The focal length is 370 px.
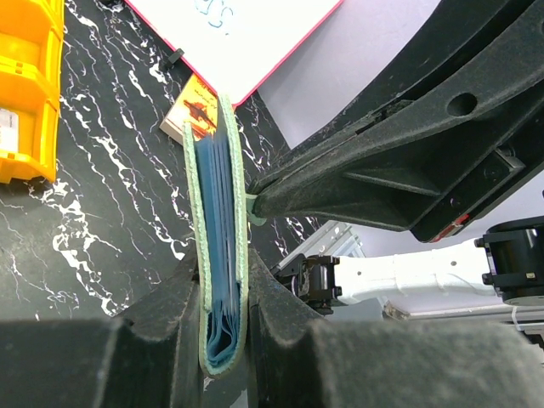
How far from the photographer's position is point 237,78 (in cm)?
69.3

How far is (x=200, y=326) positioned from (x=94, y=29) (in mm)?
660

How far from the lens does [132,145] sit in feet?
1.870

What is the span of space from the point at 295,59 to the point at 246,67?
0.468ft

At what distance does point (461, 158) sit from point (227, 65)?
23.68 inches

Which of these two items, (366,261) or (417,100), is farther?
(366,261)

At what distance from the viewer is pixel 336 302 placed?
56.0cm

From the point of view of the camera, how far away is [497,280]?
460 mm

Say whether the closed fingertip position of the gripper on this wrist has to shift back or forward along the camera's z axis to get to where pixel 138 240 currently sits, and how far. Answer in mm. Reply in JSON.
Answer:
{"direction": "forward", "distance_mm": 379}

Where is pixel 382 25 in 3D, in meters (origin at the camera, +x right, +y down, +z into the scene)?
(0.193, -0.315, 0.674)

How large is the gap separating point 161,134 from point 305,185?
527 mm

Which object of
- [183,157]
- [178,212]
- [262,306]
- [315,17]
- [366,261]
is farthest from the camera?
[315,17]

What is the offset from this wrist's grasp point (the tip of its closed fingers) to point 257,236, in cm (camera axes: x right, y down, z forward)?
(-1.0, 4.2, 54.1)

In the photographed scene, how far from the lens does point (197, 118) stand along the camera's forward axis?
65.5cm

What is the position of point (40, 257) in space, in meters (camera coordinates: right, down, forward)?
(-0.290, 0.068, 0.429)

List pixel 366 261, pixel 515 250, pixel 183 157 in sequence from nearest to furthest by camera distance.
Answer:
1. pixel 515 250
2. pixel 366 261
3. pixel 183 157

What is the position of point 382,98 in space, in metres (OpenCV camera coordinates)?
(0.042, -0.040, 0.145)

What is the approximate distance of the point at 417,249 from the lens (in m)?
0.825

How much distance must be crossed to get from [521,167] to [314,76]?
0.672m

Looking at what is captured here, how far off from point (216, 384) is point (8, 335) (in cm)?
57.0

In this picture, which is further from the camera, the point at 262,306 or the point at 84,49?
the point at 84,49

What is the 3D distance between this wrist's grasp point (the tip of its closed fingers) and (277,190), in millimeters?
33

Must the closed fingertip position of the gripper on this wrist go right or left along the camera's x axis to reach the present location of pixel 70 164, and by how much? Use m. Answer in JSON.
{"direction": "left", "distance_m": 0.266}

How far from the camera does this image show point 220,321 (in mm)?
101

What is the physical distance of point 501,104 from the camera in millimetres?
139

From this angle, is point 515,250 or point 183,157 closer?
point 515,250

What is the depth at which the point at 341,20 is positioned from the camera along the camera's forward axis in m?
0.706
